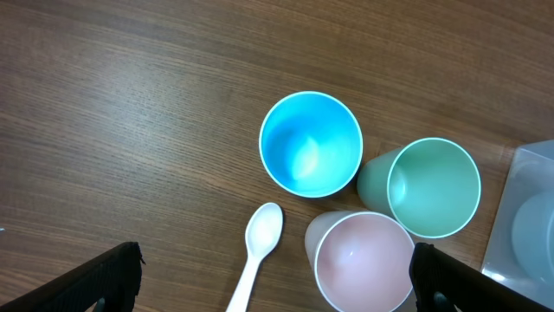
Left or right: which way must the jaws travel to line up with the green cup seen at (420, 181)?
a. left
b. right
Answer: b
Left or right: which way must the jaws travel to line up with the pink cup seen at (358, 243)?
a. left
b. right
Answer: b
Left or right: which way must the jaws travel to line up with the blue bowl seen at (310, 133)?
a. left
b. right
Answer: b
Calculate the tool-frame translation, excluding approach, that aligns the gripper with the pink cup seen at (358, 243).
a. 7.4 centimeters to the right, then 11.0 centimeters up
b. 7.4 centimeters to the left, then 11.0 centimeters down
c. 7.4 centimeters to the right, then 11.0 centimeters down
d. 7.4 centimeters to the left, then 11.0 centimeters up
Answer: c
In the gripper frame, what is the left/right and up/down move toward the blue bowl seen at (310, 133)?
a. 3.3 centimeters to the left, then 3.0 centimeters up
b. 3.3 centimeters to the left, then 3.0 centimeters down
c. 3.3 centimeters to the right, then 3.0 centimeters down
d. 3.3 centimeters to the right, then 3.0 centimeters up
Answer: c
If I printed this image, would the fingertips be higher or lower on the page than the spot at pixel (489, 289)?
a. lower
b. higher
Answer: b
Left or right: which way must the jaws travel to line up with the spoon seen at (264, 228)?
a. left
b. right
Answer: a
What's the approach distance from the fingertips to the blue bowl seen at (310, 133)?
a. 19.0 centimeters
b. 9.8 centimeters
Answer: a
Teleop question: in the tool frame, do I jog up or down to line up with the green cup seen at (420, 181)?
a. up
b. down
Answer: b
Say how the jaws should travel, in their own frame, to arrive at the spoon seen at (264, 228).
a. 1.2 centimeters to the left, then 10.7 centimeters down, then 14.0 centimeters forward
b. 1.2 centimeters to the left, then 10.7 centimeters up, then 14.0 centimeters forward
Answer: a
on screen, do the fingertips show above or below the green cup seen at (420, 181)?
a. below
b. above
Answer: a
